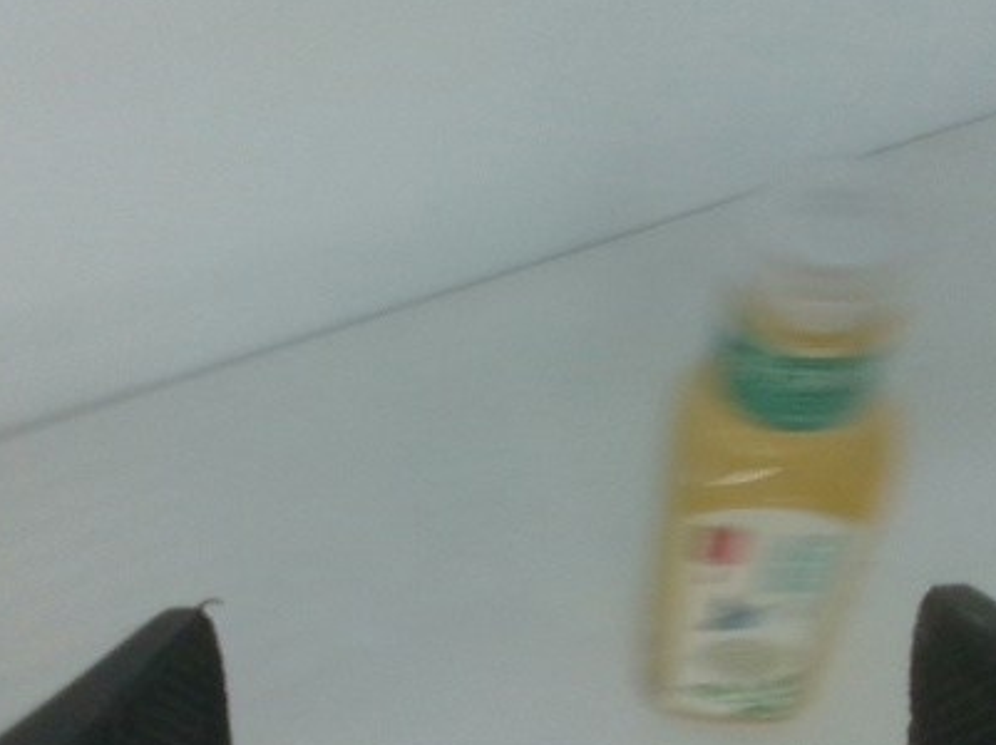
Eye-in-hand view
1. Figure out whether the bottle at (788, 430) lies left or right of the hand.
Right
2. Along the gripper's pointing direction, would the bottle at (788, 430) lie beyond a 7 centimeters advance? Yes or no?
Yes
